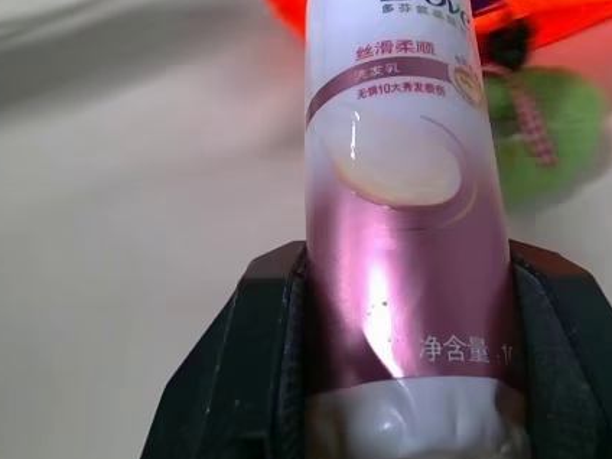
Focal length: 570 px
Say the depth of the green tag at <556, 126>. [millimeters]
197 millimeters.

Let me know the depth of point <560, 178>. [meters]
0.196 meters.

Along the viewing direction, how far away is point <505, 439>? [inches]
2.7 inches.

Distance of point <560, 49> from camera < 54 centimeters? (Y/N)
Y.

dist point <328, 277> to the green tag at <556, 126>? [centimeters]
15.0 centimeters.

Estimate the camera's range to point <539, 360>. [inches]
2.8 inches.

